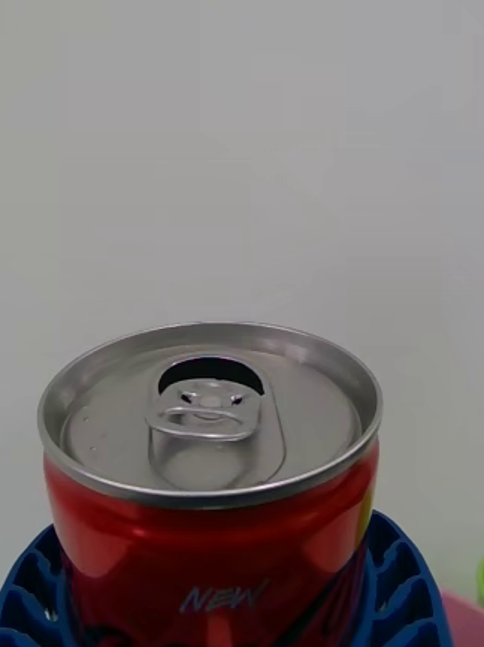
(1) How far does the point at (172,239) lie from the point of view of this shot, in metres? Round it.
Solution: 0.42 metres
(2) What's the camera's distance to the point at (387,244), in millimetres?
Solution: 459 millimetres
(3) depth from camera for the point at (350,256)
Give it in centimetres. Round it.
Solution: 45 centimetres
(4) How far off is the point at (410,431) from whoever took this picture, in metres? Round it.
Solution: 0.48 metres
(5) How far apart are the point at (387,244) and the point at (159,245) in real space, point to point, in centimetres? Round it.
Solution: 18 centimetres
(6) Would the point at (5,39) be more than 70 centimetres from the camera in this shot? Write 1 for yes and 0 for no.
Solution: 0
